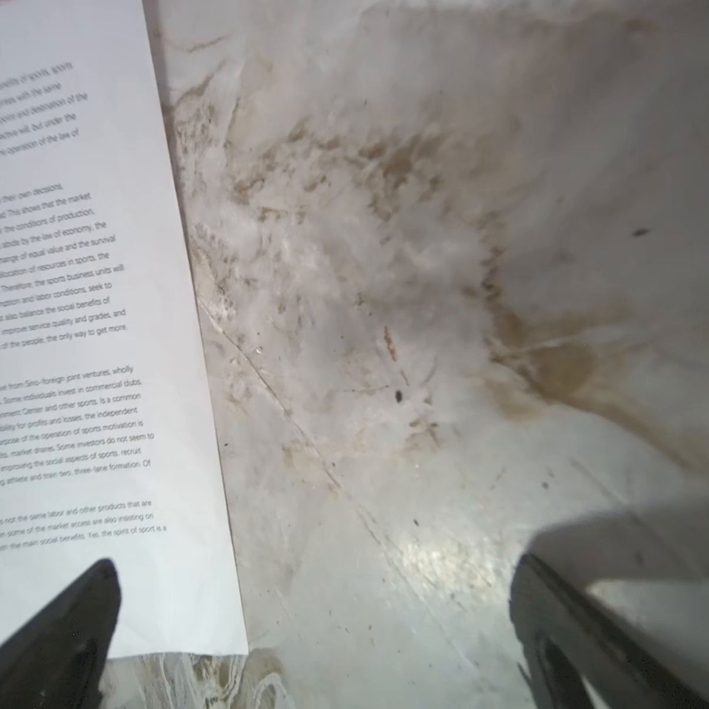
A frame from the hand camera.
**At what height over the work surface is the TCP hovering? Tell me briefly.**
To bring its tips level with the work surface, the hand must descend 3.6 cm.

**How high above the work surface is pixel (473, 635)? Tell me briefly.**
Relative to the work surface, the height of pixel (473, 635) is 0.0 cm.

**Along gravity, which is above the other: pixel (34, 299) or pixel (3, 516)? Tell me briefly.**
Of pixel (34, 299) and pixel (3, 516), pixel (3, 516) is higher.

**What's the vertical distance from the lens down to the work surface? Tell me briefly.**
The camera is 9.4 cm above the work surface.

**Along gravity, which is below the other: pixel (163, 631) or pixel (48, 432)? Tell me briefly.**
The one that's lower is pixel (163, 631).

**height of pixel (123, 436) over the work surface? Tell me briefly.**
Measured up from the work surface, pixel (123, 436) is at 2.9 cm.

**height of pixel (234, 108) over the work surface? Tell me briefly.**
Pixel (234, 108) is 0.0 cm above the work surface.

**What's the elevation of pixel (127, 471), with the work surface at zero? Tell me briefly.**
Pixel (127, 471) is 2.9 cm above the work surface.

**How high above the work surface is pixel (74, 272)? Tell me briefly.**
Measured up from the work surface, pixel (74, 272) is at 3.7 cm.

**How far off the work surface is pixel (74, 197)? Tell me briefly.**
Relative to the work surface, the height of pixel (74, 197) is 3.3 cm.

